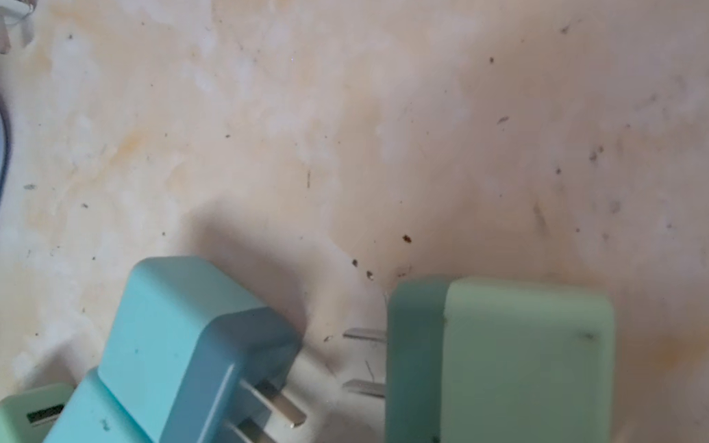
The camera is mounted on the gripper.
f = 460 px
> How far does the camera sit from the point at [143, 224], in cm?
Around 17 centimeters.
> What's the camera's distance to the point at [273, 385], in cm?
Around 13 centimeters.
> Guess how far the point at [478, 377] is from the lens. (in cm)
Around 9 centimeters.
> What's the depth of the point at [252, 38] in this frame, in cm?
Around 15 centimeters.
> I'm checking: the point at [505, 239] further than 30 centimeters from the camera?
No.
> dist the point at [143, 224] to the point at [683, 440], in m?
Around 0.17 meters.
